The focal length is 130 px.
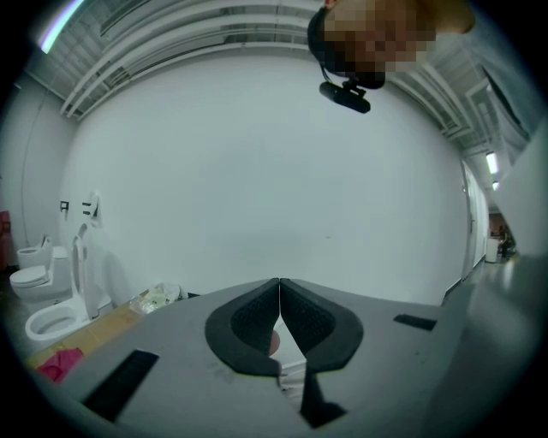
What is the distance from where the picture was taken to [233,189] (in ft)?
1.89

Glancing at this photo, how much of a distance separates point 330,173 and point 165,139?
96.9 cm

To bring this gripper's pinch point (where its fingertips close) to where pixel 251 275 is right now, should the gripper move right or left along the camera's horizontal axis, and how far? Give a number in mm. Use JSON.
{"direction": "left", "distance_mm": 120}

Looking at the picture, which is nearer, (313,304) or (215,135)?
(313,304)

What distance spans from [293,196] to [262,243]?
0.847 feet

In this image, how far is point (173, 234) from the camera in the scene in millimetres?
553

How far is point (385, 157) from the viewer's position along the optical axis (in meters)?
0.64

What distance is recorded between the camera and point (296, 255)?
0.58m

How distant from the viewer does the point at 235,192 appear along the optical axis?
57.5cm

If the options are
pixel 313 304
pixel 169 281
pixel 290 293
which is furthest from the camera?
pixel 169 281

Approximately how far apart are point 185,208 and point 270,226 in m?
0.43

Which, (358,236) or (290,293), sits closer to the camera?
(290,293)

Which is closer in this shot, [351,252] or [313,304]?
[313,304]

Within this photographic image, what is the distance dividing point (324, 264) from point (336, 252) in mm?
85

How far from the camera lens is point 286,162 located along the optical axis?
1.942ft

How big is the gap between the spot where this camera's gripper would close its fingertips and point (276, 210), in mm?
480

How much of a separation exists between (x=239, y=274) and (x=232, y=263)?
6.2 centimetres

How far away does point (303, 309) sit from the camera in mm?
77

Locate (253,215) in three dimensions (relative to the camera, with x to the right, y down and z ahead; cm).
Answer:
(-10.0, -1.2, 57.6)

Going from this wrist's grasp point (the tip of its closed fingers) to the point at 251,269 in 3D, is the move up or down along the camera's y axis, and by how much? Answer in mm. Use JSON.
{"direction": "down", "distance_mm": 185}

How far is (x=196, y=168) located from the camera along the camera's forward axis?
569mm

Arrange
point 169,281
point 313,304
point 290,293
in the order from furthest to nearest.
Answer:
point 169,281 → point 290,293 → point 313,304

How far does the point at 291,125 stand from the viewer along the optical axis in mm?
602

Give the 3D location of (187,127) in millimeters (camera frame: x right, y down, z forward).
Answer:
(-504, -521, 573)

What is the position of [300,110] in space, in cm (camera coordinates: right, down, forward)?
(14.8, -61.7, 61.1)

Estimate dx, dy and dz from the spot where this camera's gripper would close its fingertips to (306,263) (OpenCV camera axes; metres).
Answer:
(0.142, 0.166, 0.474)

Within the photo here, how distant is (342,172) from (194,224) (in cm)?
78.1
